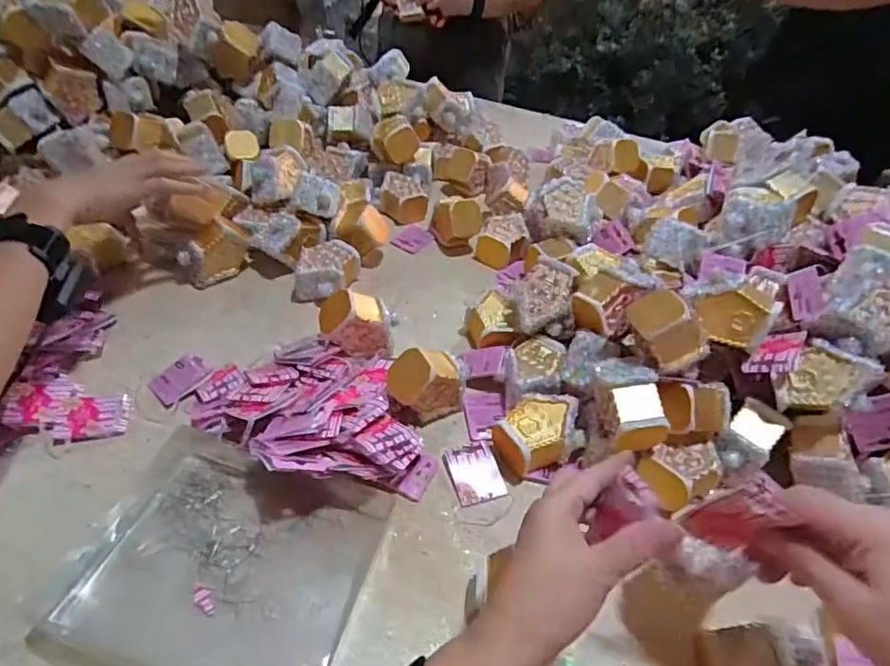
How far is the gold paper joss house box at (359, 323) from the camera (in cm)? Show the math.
Edges: (318, 324), (390, 324)
True size ≈ 8.0 cm
Size in the image = 390 − 318 = 72 px
Focal length ≈ 530 px
Depth = focal length × true size ÷ size in the image = 530 × 8.0 ÷ 72 = 58.9 cm
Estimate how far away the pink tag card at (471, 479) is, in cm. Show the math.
Edges: (464, 445), (485, 503)
True size ≈ 5.9 cm
Size in the image = √((485 − 464)² + (503 − 445)²) = 62 px
Depth = focal length × true size ÷ size in the image = 530 × 5.9 ÷ 62 = 50.4 cm
